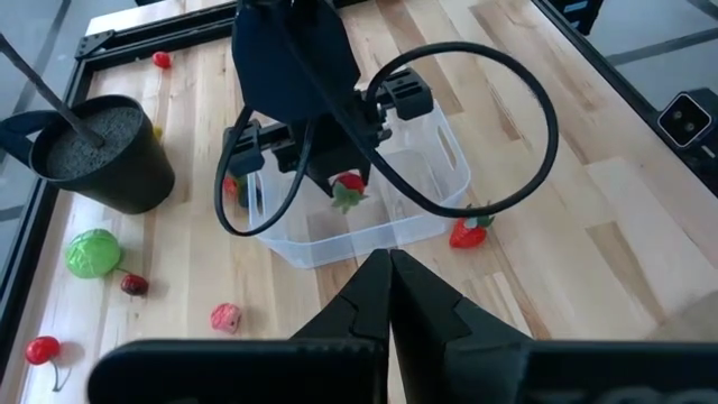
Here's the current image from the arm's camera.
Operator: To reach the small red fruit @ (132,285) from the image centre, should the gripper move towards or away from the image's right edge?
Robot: away from
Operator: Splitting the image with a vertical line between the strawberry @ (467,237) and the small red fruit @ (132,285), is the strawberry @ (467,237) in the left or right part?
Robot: right
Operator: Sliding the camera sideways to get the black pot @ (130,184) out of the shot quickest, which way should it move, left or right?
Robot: right
